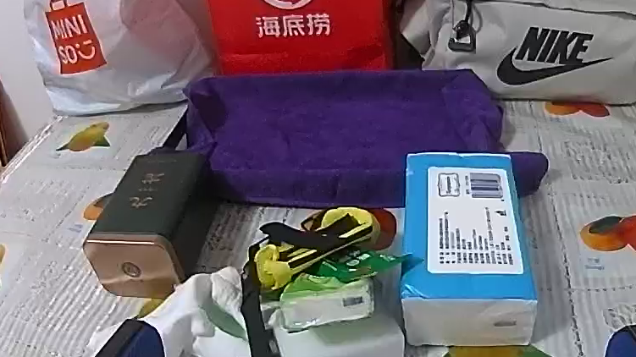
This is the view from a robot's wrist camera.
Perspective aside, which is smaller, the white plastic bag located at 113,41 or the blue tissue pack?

blue tissue pack

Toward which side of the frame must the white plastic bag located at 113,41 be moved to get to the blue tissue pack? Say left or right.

right

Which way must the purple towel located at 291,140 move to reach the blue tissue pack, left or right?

right

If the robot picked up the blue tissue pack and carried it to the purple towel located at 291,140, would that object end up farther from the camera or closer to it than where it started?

farther

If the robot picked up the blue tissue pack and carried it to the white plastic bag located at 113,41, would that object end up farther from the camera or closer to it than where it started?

farther

